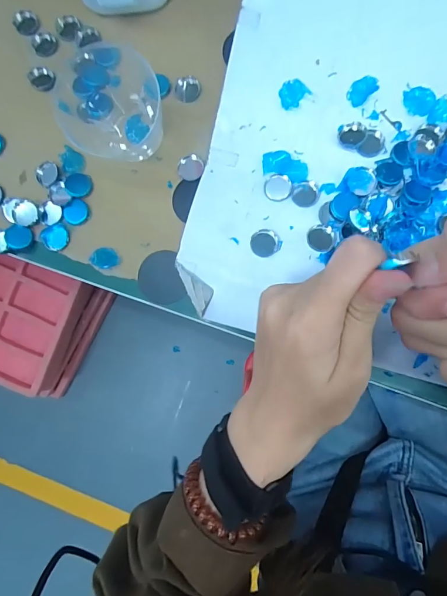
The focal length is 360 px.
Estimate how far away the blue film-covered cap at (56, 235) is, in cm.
25.8
